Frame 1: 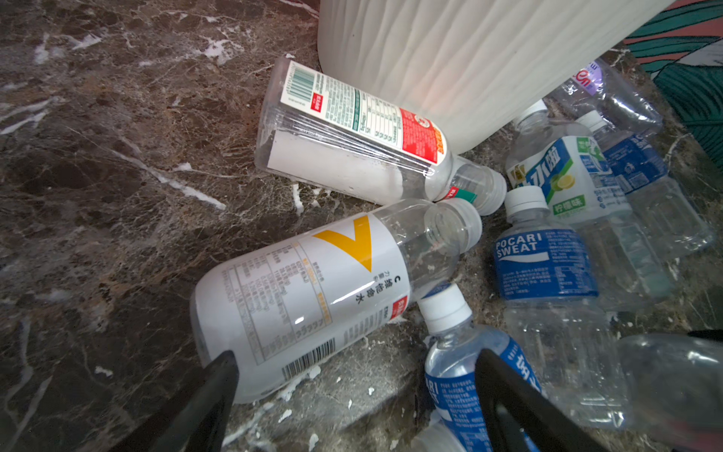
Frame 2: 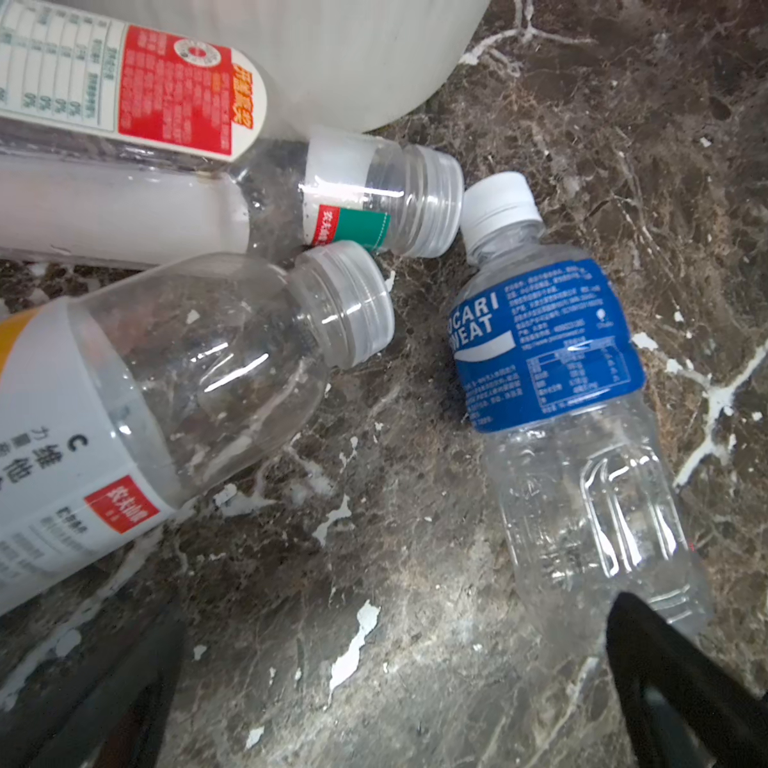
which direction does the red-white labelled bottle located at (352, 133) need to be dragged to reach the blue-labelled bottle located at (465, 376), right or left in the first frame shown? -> right
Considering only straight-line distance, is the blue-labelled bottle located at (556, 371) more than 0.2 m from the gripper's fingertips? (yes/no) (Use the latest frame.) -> no
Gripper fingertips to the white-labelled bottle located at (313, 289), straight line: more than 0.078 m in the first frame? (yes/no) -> no
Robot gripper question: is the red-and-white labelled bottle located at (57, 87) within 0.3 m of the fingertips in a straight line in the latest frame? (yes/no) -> yes
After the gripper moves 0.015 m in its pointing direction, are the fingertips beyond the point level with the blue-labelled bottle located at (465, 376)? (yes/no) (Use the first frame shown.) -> no
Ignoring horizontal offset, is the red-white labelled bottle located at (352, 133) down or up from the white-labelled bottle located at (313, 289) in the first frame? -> up
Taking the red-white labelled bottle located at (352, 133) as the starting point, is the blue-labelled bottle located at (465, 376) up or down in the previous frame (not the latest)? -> down
